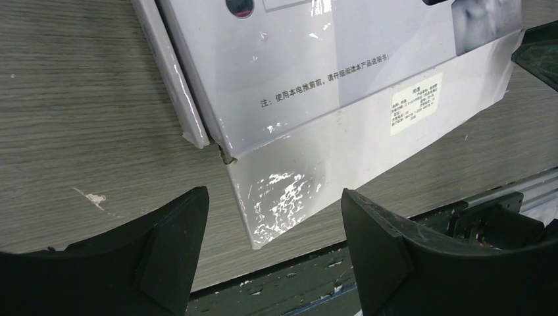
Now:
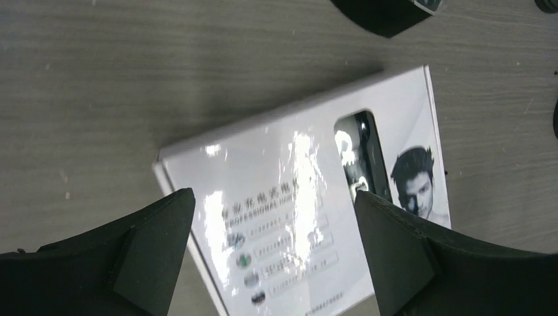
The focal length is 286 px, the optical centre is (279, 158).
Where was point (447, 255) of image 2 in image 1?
on the gripper
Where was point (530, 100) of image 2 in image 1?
out of view
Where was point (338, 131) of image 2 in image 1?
out of view
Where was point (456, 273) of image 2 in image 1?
on the gripper
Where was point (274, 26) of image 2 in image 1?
out of view
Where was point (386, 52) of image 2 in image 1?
out of view
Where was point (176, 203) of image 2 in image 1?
on the gripper
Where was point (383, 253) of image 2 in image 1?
on the gripper
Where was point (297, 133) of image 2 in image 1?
out of view
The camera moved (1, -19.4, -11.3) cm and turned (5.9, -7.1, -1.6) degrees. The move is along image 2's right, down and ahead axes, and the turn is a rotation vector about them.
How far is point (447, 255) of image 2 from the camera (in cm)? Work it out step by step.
In image 1: it moves with the camera, so can't triangulate
Estimated depth ≈ 6.8 cm
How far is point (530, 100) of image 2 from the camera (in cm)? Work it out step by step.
In image 1: out of view, so can't triangulate
Estimated depth ≈ 44.2 cm
